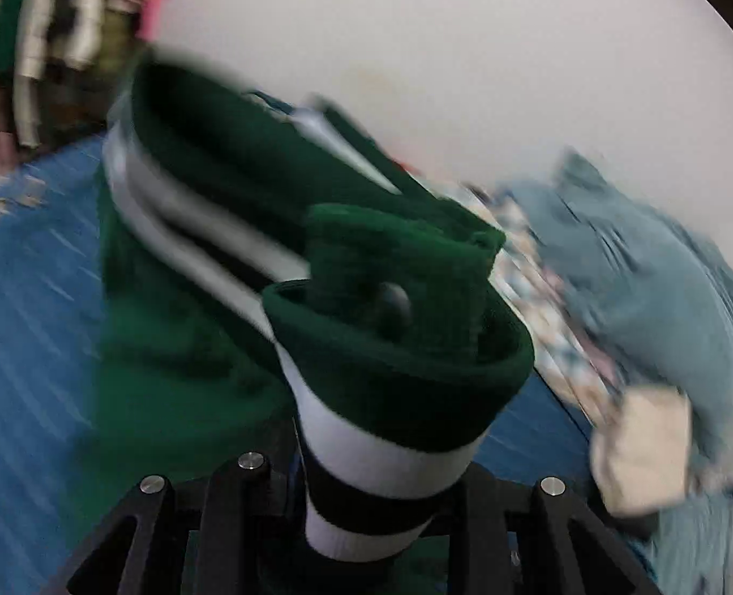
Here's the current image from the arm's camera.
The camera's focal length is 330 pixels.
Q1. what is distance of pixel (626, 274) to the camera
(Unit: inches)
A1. 24

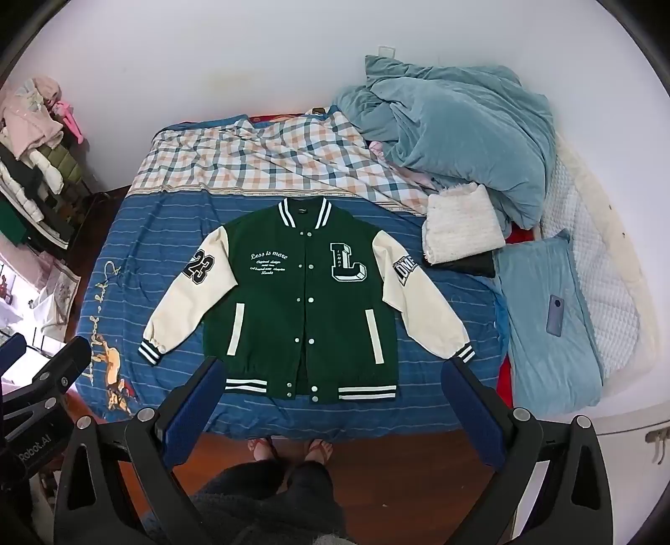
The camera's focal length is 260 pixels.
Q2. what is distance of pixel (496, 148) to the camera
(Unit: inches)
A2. 25

